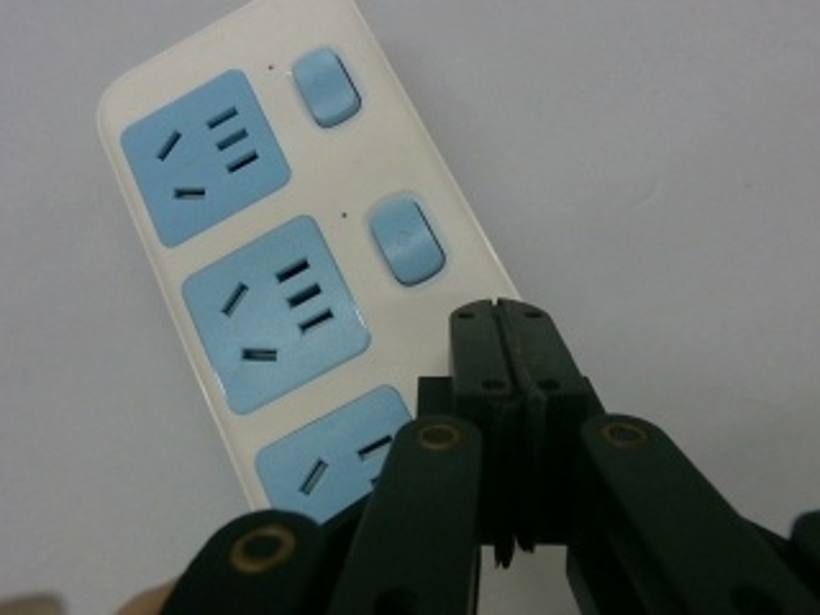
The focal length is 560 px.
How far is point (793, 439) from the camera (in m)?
0.13
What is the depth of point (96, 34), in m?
0.17
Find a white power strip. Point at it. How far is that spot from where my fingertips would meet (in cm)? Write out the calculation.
Where the fingertips would meet: at (498, 344), depth ≈ 11.4 cm
White power strip: at (293, 242), depth ≈ 12.2 cm
Forward = object depth - fingertip depth = 12.2 - 11.4 = 0.8 cm
Right of the fingertips ≈ -4.4 cm
Down from the fingertips ≈ -2.2 cm
Straight-line distance = sqrt(forward^2 + right^2 + down^2) = sqrt(0.8^2 + (-4.4)^2 + (-2.2)^2) = 5.0 cm
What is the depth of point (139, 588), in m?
0.14
